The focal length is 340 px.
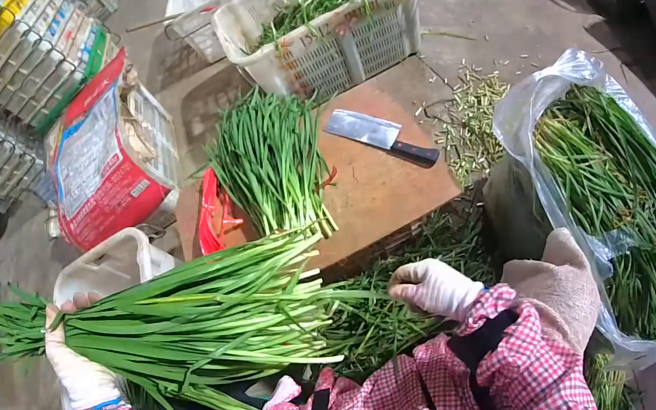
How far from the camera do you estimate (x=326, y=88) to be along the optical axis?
1122 mm

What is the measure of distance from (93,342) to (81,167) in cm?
85.9

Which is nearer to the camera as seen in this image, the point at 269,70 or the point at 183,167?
the point at 269,70

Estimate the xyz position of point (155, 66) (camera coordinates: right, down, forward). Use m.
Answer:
(-1.083, -0.913, 1.815)

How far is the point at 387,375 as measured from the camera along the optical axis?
533 millimetres

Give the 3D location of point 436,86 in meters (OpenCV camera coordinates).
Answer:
(0.391, -0.418, 1.091)

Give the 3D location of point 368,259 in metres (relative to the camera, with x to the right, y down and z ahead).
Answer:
(0.103, 0.138, 0.838)

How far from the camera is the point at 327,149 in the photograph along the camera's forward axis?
29.08 inches

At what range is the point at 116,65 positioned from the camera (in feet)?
3.758

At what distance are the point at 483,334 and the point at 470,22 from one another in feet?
4.273

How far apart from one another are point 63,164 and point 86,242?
306mm

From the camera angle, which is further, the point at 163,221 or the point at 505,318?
the point at 163,221

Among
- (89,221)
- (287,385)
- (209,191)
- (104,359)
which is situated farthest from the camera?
(89,221)

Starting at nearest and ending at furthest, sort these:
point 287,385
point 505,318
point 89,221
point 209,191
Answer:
1. point 505,318
2. point 287,385
3. point 209,191
4. point 89,221

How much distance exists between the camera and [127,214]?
898mm

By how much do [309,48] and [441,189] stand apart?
606 mm

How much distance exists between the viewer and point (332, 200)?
68.4 centimetres

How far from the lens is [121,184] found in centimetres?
84.8

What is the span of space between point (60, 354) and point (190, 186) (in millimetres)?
647

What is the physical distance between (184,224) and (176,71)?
124.2 centimetres

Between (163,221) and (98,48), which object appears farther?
(98,48)

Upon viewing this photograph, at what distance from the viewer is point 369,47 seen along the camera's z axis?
104.0 centimetres

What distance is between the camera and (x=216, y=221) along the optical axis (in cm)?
75.3
